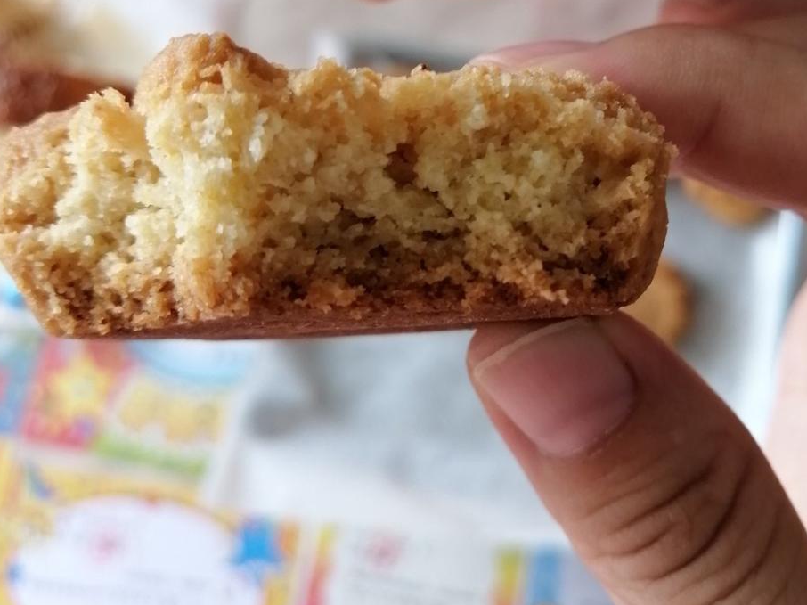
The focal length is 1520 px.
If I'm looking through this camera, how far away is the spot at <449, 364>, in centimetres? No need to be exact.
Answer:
41 centimetres or so.
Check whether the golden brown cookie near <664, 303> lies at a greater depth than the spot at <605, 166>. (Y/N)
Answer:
Y
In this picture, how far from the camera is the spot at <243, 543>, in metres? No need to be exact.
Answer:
About 0.39 metres.
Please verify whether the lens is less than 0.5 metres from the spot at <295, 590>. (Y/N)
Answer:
Y
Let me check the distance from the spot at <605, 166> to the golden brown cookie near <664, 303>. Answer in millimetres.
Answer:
roughly 181 millimetres
